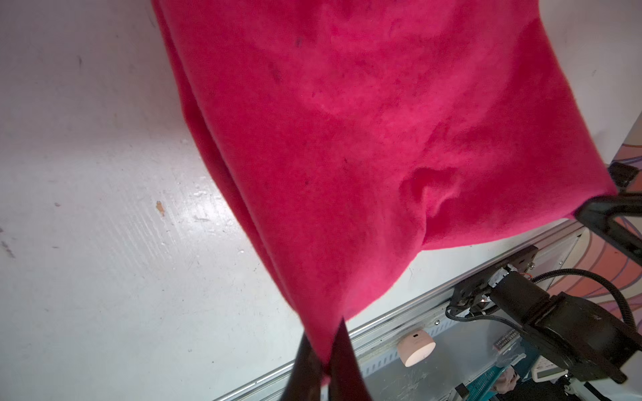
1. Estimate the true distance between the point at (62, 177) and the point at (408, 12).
7.6 inches
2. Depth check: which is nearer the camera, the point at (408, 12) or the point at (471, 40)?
the point at (408, 12)
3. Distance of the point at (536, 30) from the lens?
6.0 inches
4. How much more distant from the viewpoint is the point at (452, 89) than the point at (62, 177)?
1.5 inches
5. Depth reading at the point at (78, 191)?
4.5 inches
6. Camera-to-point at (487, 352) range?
24.1 inches
